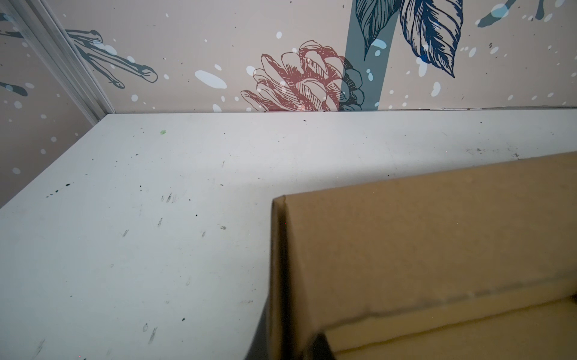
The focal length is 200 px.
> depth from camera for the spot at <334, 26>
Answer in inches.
14.5
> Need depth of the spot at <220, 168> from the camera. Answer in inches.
12.7
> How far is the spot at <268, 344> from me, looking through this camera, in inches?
2.4
